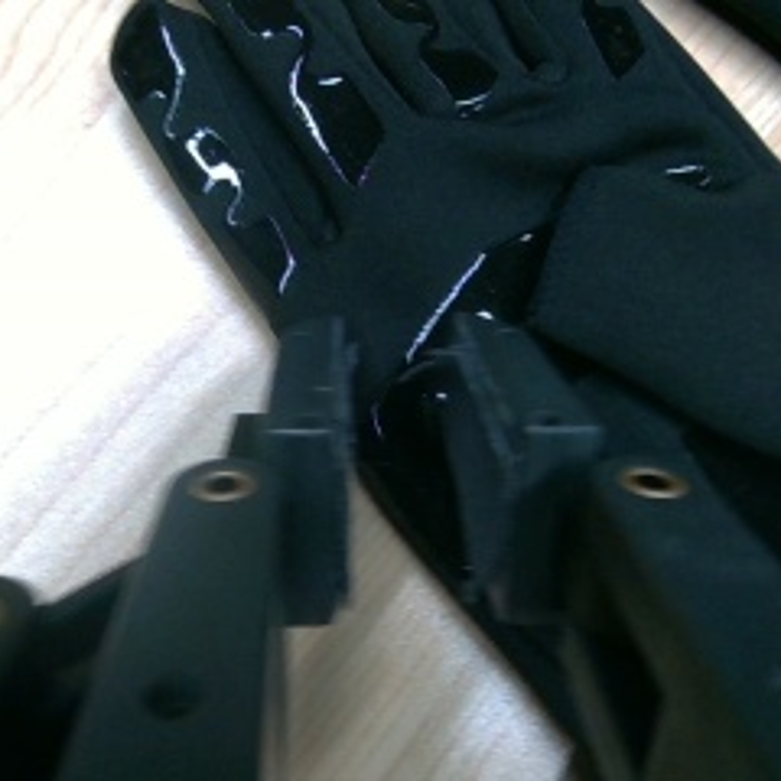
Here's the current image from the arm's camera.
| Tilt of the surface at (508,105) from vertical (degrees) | 87° |
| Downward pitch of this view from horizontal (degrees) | 69° |
